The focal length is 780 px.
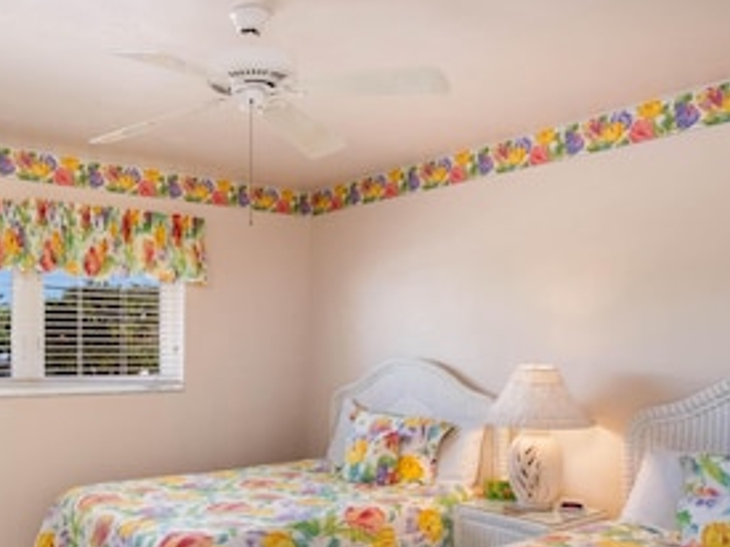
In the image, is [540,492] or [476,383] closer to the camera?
[540,492]

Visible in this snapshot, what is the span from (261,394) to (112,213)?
1.54 meters

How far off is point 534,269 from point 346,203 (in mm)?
1514

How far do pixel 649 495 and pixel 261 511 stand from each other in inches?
64.0

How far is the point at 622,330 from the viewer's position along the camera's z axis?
3.78 m

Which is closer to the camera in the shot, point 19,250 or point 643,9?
point 643,9

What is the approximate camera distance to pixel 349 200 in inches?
204

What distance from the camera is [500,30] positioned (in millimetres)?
2863

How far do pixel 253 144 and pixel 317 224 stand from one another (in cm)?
128

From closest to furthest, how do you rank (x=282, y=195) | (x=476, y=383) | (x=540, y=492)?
(x=540, y=492) < (x=476, y=383) < (x=282, y=195)

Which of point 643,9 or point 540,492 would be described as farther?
point 540,492

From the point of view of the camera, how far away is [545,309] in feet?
13.4

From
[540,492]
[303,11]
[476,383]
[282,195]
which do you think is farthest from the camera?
[282,195]

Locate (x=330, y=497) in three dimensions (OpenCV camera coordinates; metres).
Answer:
(-0.18, 1.10, 3.73)

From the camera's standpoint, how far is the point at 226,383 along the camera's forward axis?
16.1ft

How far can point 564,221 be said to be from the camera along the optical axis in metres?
4.05

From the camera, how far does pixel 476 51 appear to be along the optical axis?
3040 mm

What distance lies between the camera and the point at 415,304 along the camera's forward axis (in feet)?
15.5

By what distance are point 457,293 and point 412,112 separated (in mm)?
1163

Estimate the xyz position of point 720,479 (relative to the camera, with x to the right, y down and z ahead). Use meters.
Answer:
(1.26, 0.75, 2.93)

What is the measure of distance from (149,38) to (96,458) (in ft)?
8.29

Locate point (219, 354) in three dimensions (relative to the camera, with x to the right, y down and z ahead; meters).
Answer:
(-0.94, 0.52, 4.87)

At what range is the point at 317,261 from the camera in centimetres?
539
